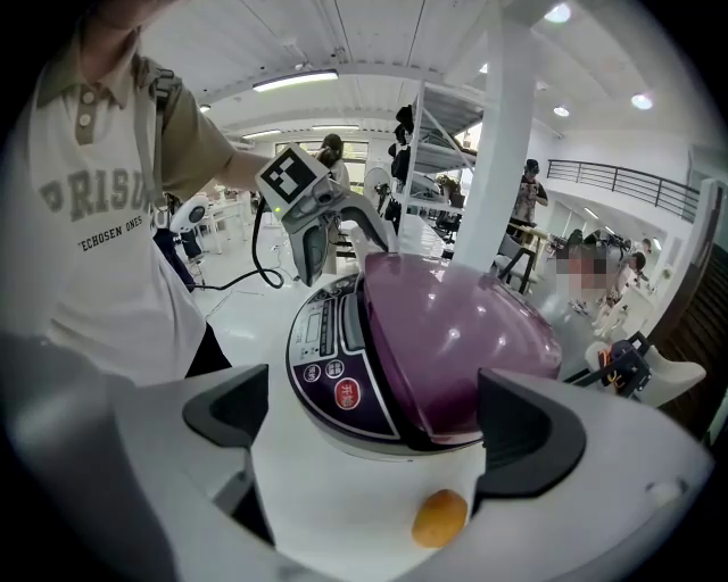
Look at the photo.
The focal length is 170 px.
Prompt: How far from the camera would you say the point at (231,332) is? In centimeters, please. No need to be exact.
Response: About 124 cm.

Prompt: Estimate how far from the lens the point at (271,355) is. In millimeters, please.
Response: About 1154 mm.

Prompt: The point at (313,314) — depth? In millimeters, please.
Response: About 193 mm.

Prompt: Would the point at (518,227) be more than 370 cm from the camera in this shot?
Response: No.

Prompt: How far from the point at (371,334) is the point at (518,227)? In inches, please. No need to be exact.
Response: About 92 in.

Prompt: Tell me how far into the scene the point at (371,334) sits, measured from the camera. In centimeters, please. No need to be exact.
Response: About 15 cm.

